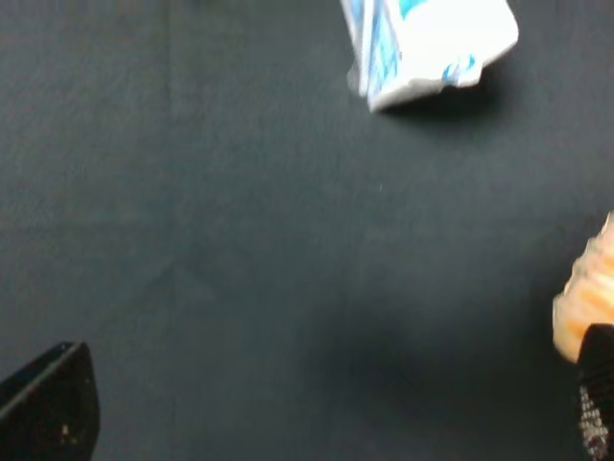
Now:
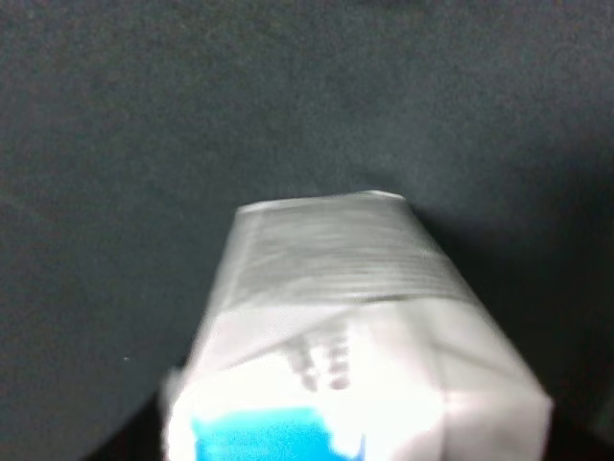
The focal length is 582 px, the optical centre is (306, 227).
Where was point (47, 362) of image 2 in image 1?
[257, 106]
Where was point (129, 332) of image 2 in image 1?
[299, 79]
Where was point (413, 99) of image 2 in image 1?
out of view
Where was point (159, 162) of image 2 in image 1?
out of view
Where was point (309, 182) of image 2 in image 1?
out of view
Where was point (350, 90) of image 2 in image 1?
out of view
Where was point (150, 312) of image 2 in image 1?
[309, 64]
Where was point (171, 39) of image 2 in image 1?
out of view
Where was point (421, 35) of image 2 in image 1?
out of view
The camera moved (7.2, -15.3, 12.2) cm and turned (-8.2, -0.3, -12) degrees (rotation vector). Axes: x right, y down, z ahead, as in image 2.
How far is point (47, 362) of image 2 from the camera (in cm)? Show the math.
Same point in image 1: (257, 106)
Lens distortion: small
With the camera's turn undone = (257, 106) rotated by (8.2, 0.3, 12) degrees = (294, 9)
Disparity in y = 9 − 362 = -353 px
Pixels from centre = 9 − 227 = -218 px
Depth = (focal length × move down − pixels from centre × move ahead) / disparity = (582 × (-15.3) − (-218) × 12.2) / (-353) = (-8904.6 − (-2659.6)) / (-353) = -6245 / (-353) = 17.7 cm
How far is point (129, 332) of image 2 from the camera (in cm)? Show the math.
Same point in image 1: (299, 79)
Lens distortion: small
With the camera's turn undone = (299, 79) rotated by (8.2, 0.3, 12) degrees = (343, -11)
Disparity in y = -11 − 332 = -343 px
Pixels from centre = -11 − 227 = -238 px
Depth = (focal length × move down − pixels from centre × move ahead) / disparity = (582 × (-15.3) − (-238) × 12.2) / (-343) = (-8904.6 − (-2903.6)) / (-343) = -6001 / (-343) = 17.5 cm
